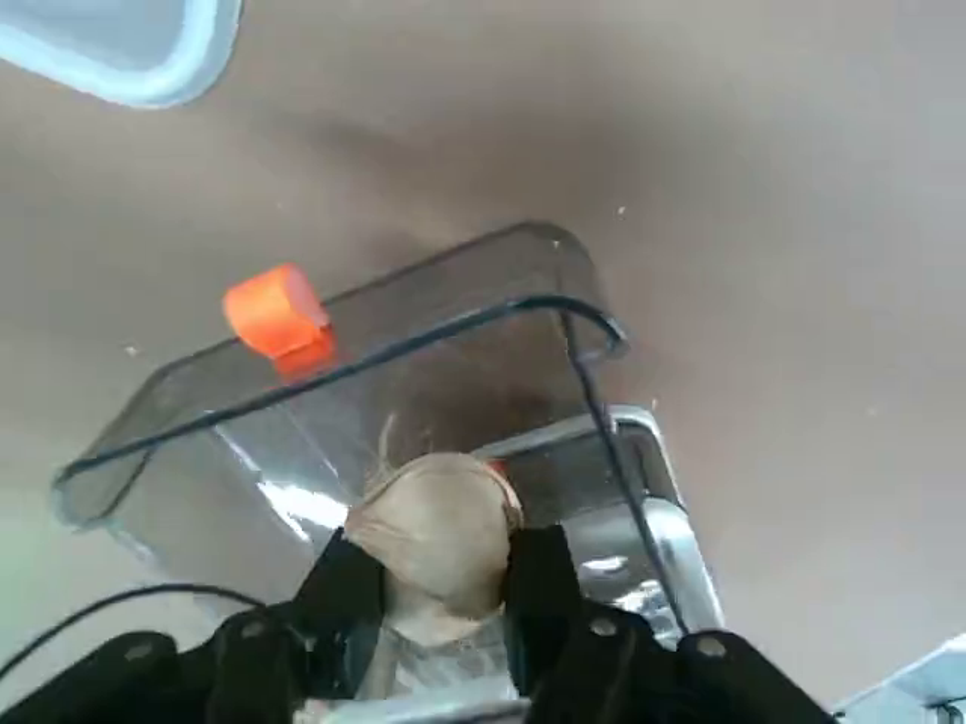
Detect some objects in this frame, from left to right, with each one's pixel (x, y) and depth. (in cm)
white plastic container: [135, 53], 16.0 cm
silver metal tray: [559, 471], 22.1 cm

